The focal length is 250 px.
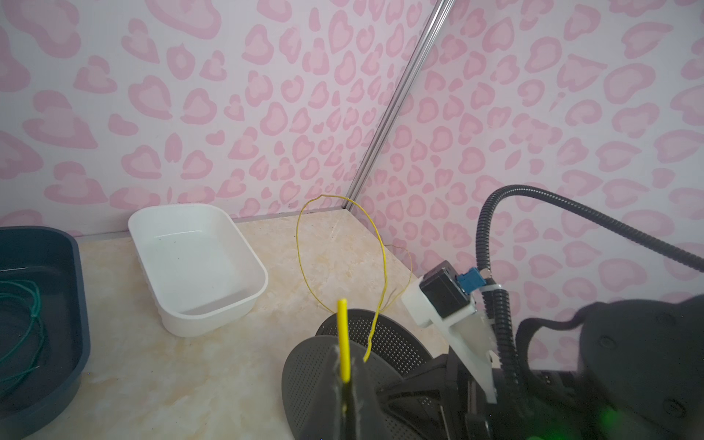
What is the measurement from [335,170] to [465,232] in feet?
1.460

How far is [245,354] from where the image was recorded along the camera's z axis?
389mm

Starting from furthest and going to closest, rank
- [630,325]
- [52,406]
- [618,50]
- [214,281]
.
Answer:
[618,50] > [214,281] > [52,406] > [630,325]

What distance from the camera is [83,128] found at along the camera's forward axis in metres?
0.366

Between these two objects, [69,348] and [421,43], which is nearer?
[69,348]

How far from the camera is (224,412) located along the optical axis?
1.059 ft

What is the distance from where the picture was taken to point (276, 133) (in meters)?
0.593

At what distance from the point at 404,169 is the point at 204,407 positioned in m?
0.756

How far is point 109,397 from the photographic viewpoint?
287mm

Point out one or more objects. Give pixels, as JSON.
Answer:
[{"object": "yellow cable", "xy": [343, 331]}]

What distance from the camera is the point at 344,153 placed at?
31.73 inches

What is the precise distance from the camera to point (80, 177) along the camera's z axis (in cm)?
39.4

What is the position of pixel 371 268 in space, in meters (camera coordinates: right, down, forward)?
(0.083, 0.132, 0.712)

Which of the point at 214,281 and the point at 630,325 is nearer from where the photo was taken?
the point at 630,325

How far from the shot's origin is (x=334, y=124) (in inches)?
27.75

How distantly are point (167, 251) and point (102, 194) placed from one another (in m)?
0.134

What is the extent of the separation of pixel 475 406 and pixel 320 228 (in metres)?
0.616

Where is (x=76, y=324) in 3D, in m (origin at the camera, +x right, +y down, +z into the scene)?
(-0.333, 0.123, 0.308)
